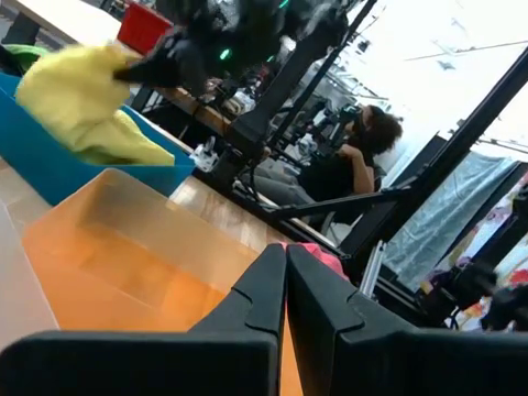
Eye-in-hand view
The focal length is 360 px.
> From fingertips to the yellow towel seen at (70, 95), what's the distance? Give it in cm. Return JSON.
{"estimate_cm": 41}
